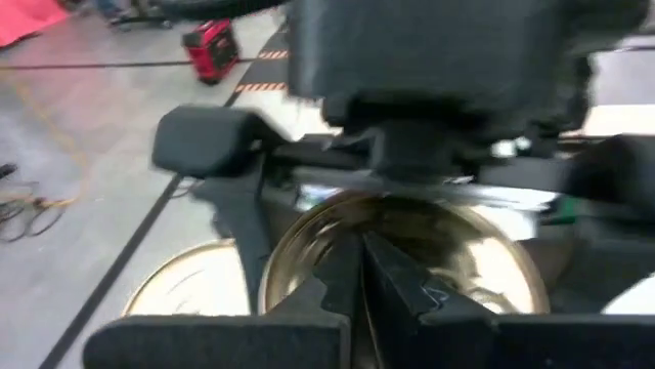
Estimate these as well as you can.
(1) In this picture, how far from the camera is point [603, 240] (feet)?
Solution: Its depth is about 0.3 feet.
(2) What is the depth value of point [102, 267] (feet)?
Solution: I'd estimate 4.9 feet.
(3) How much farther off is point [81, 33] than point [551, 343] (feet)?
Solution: 12.4 feet.
